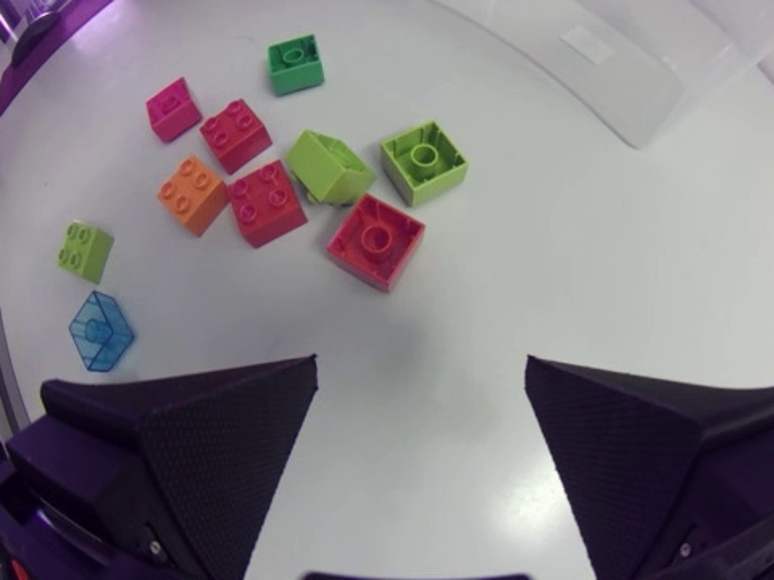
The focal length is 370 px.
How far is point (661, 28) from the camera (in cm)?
27.4
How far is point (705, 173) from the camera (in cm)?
21.6
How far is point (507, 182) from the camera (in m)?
0.20
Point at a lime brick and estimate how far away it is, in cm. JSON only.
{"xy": [426, 158], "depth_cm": 17.9}
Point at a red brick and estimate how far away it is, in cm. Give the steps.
Pixel: (376, 242)
Endpoints: (354, 274), (394, 208)
Size in the image = √((394 − 354)² + (274 − 208)²) = 77 px
Real size ≈ 3.4 cm
Distance = focal length × real size ÷ size in the image = 370 × 3.4 ÷ 77 = 16.3 cm
